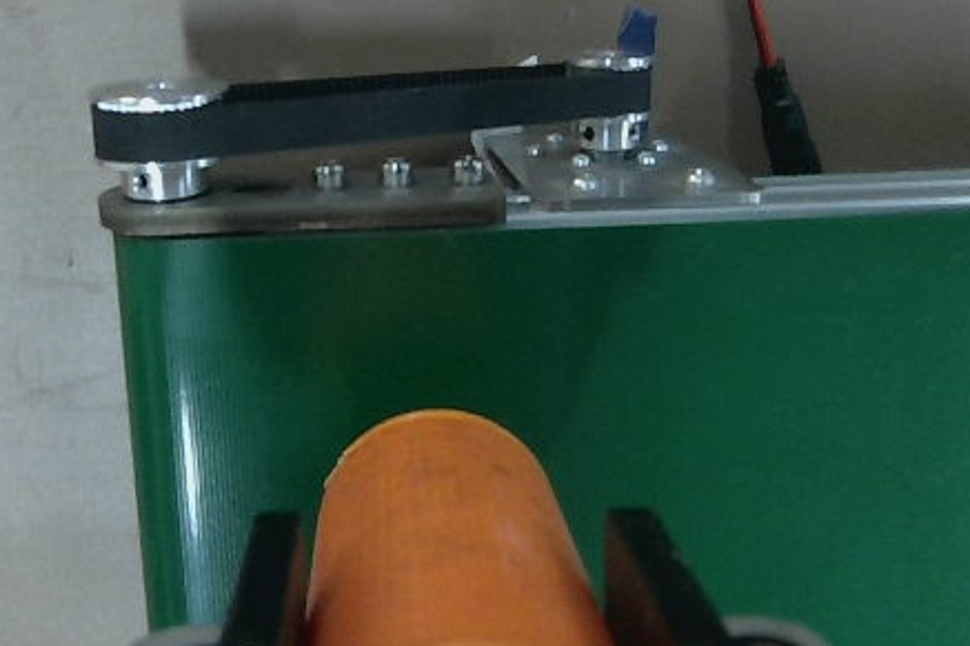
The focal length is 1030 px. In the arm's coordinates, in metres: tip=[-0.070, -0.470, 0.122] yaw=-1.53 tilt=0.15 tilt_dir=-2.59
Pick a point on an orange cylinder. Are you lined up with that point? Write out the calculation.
Orange cylinder: pixel (456, 616)
Spot straight below the gripper: (411, 410)
Error right in the picture ≈ -0.003 m
Error up in the picture ≈ 0.015 m (as if seen from straight overhead; perspective puts the point's pixel below the landing spot)
Picture right, in the arm's axes = (cos(yaw), sin(yaw)) = (cos(-1.53), sin(-1.53)) = (0.041, -0.999)
Picture up, in the arm's axes = (-sin(yaw), cos(yaw)) = (0.999, 0.041)
Move = error right · picture right + error up · picture up = -0.003 · (0.041, -0.999) + 0.015 · (0.999, 0.041) = (0.015, 0.004) m
New position = tip + move = (-0.070, -0.470) + (0.015, 0.004) = (-0.055, -0.466) m
Length of the move = √(0.015² + 0.004²) = 0.016 m
Lined up (within 0.02 m)? 0.016 < 0.02, so yes
